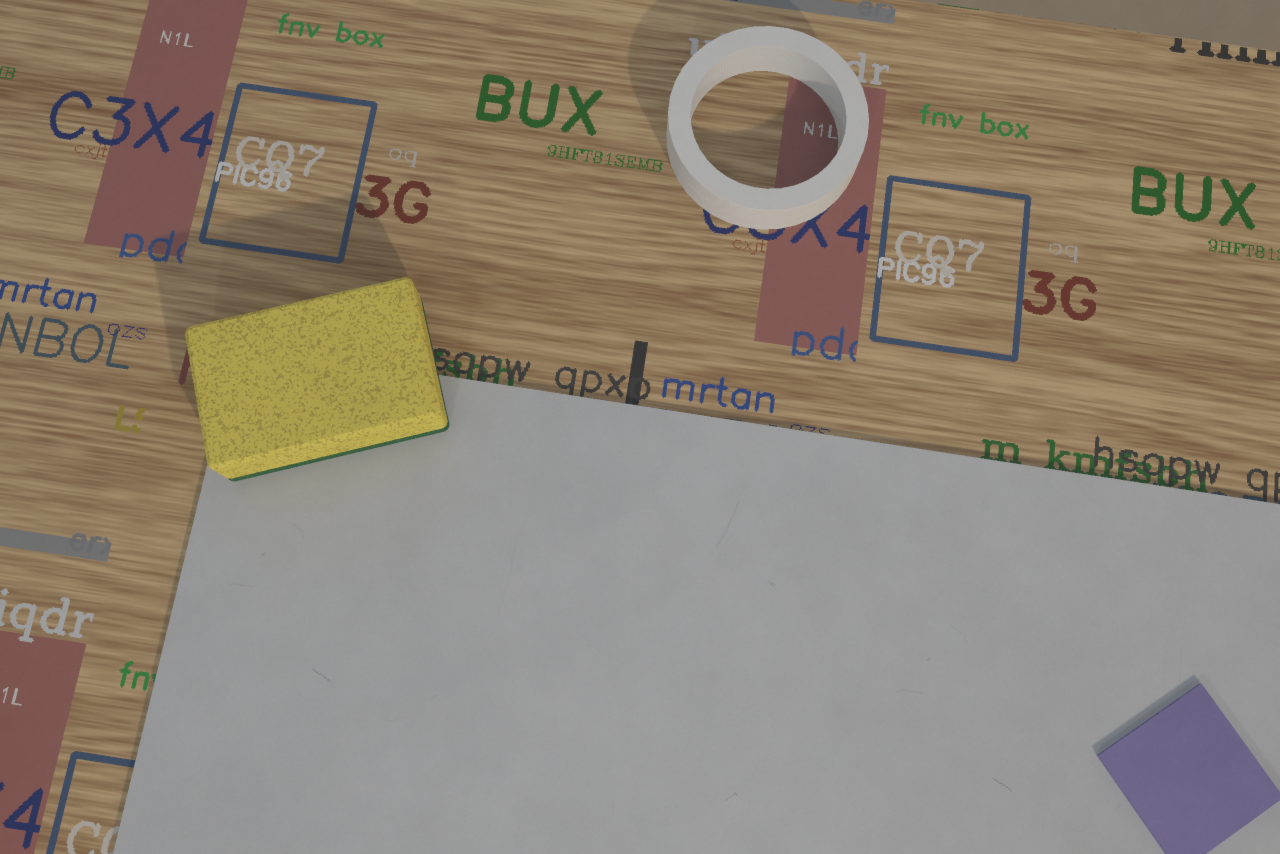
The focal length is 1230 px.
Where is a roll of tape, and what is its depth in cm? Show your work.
Location: (782, 59)
Edge pixels: (768, 26), (768, 228)
Size in pixels = 228 - 26 = 202 px
Physical size: about 10.2 cm
Depth = focal length * physical size / size in pixels = 1230 * 10.2 / 202 = 62.1 cm
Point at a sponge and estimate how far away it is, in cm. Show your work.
Location: (315, 380)
Edge pixels: (198, 407), (433, 353)
Size in pixels = sqrt((433 - 198)^2 + (407 - 353)^2) = 241 px
Physical size: about 10.7 cm
Depth = focal length * physical size / size in pixels = 1230 * 10.7 / 241 = 54.6 cm
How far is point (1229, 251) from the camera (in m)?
0.611
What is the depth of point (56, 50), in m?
0.629
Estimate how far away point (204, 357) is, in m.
0.557
